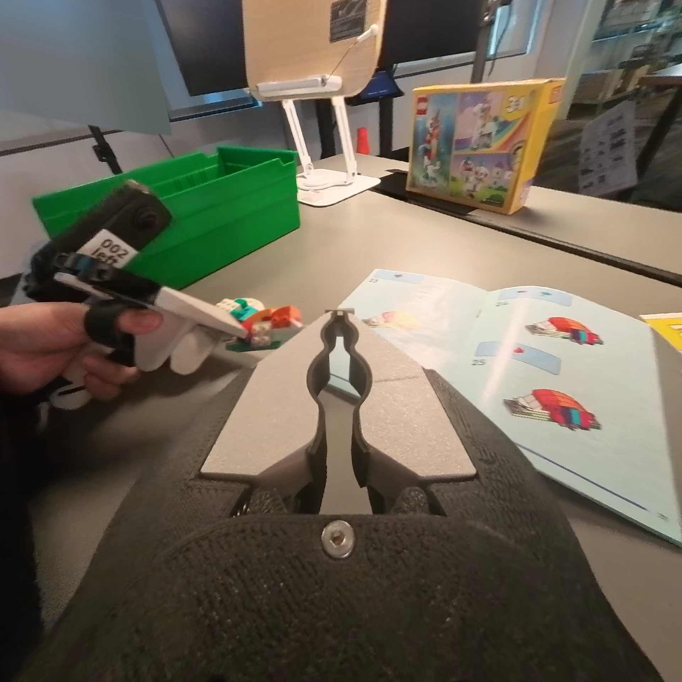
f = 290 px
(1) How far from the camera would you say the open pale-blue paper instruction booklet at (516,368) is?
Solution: 200 millimeters
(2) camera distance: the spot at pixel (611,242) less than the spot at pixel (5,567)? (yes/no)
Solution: no
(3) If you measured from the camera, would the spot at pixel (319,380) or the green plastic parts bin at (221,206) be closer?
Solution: the spot at pixel (319,380)
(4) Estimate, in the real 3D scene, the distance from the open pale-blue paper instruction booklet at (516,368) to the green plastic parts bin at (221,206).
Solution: 355 millimeters
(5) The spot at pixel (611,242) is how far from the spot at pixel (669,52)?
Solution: 6547 millimeters
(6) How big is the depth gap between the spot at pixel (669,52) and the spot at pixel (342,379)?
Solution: 3595 millimeters
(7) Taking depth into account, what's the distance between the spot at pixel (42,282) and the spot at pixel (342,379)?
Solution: 246 millimeters
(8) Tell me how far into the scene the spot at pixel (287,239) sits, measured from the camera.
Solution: 433 millimeters
